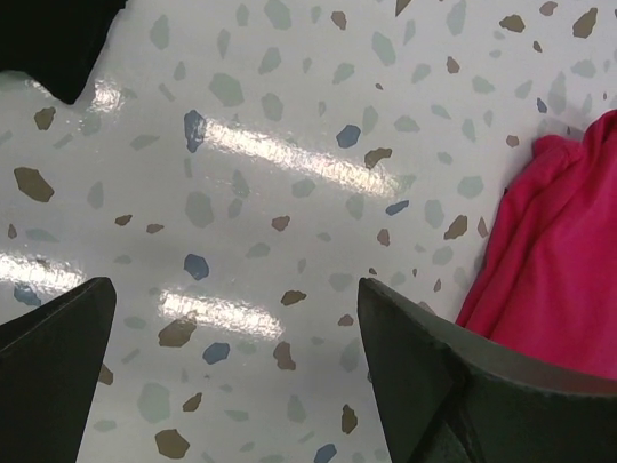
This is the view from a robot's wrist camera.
The distance from the fingertips to the fabric at (542, 297) is 0.221 metres.
